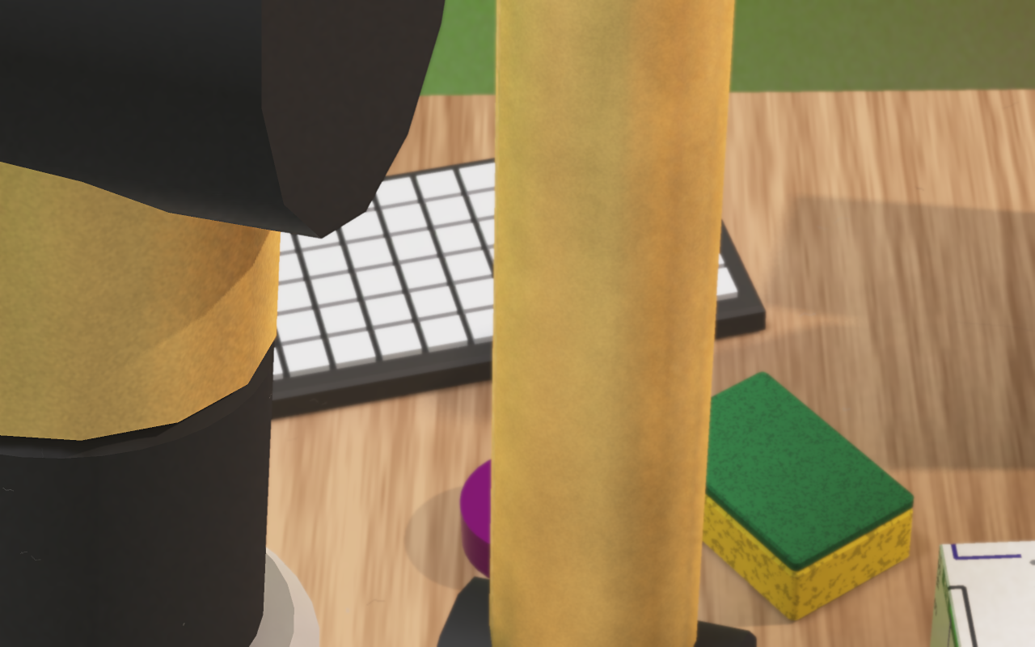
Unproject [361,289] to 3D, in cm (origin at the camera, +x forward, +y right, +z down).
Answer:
(124.1, -6.5, -1.4)

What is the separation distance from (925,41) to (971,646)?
1.608 m

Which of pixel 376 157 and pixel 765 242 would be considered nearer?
pixel 376 157

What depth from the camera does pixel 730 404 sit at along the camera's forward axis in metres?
1.155

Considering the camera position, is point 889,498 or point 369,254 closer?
point 889,498

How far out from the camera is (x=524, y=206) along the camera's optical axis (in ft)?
2.688

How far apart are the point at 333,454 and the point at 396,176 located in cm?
16.3

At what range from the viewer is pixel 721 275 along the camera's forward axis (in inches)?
48.78

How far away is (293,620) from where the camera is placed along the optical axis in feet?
1.557

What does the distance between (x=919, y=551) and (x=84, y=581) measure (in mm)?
742

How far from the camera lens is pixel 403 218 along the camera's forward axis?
127.3 cm

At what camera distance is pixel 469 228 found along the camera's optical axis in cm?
126.7

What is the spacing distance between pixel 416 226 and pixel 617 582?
0.414 m

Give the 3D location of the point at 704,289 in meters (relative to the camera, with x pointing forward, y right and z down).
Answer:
(0.840, 0.052, -0.010)

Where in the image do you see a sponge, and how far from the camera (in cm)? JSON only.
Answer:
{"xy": [796, 500], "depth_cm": 111.4}

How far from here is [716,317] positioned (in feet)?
4.020

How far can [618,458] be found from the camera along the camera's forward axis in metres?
0.853

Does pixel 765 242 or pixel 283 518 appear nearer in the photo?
pixel 283 518
